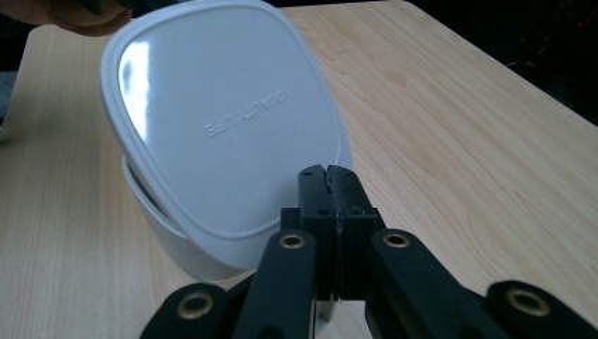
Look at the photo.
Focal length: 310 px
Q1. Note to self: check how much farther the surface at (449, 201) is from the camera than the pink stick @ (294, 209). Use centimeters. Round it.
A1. I can't answer that: there isn't a pink stick in the photo.

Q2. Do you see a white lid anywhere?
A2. Yes

